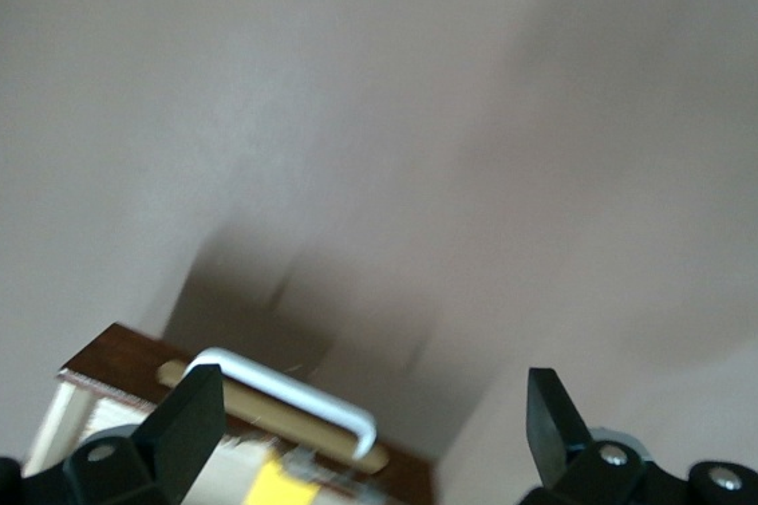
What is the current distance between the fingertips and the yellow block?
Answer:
13.5 inches
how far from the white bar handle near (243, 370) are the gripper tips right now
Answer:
12.0 inches
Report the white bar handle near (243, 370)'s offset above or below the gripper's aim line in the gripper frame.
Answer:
4.6 inches down
